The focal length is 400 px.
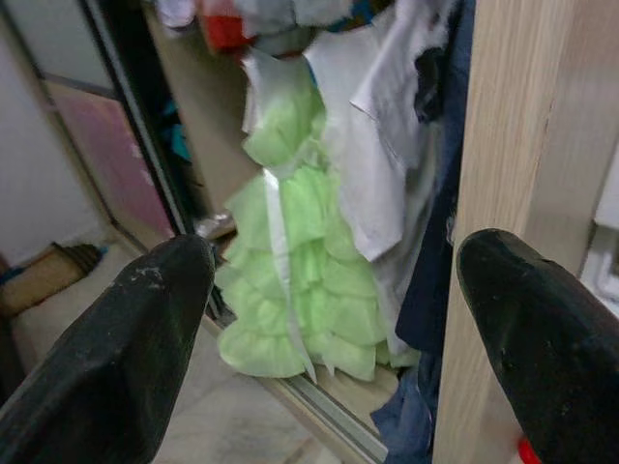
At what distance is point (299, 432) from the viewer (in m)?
0.85

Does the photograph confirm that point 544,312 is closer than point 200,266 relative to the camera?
Yes

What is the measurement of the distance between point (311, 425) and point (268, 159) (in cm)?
57.9

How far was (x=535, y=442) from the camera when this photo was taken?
0.236 ft

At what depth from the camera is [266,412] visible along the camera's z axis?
899 millimetres

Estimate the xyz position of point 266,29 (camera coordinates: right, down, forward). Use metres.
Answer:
(-0.055, -0.250, 0.479)

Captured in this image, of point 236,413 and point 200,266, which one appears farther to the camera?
point 236,413

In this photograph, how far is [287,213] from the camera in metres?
0.60

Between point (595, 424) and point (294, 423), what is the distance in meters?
0.90

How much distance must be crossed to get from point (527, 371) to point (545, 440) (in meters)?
0.01

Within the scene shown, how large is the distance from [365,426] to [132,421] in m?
0.79

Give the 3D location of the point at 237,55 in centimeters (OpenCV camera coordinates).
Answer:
(-9.8, -23.8, 52.3)

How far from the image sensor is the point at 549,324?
66 mm

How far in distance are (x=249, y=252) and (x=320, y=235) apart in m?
0.16

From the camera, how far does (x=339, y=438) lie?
78.7cm

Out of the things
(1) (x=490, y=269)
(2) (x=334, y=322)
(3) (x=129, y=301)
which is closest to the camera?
(3) (x=129, y=301)

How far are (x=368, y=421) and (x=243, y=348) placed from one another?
0.28 m

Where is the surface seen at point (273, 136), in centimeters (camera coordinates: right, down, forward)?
(-5.4, -13.7, 55.9)

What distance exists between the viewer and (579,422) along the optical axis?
6.1cm

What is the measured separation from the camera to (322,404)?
816mm

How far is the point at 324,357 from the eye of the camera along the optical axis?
69.1 cm

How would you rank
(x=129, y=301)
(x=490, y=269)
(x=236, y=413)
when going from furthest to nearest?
1. (x=236, y=413)
2. (x=490, y=269)
3. (x=129, y=301)

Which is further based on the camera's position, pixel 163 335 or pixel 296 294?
pixel 296 294
